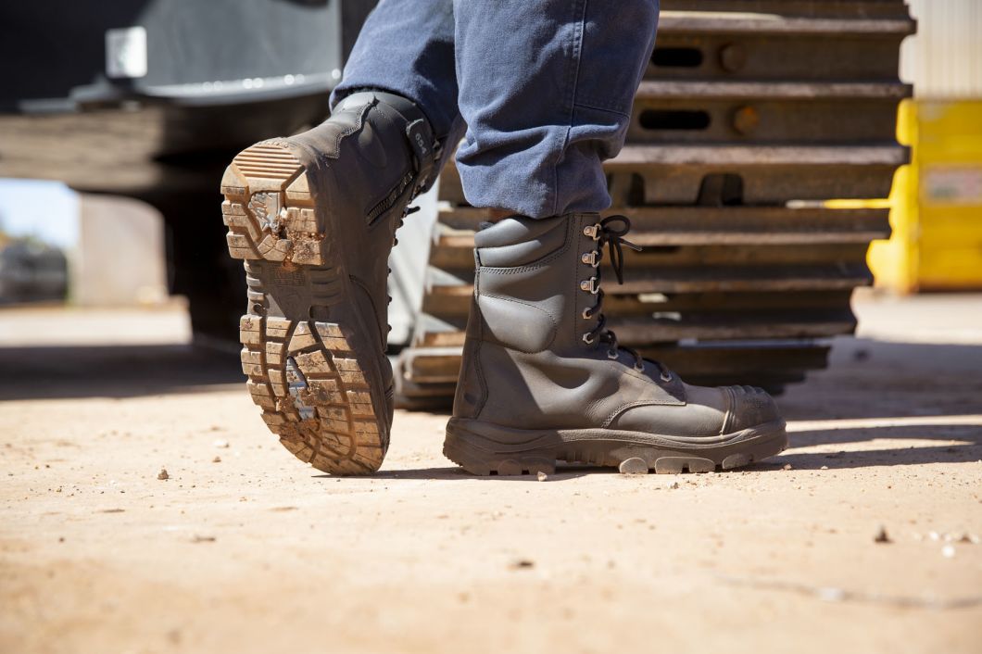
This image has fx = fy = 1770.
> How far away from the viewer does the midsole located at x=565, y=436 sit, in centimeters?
158 cm.
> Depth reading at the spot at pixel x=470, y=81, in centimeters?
153 cm.
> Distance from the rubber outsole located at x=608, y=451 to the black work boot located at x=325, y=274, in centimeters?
30 cm.
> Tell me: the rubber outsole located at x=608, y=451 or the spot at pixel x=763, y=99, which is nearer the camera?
The rubber outsole located at x=608, y=451.
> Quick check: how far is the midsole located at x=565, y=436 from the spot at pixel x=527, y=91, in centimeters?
31 cm.
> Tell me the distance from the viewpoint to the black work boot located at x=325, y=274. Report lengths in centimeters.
149 cm.
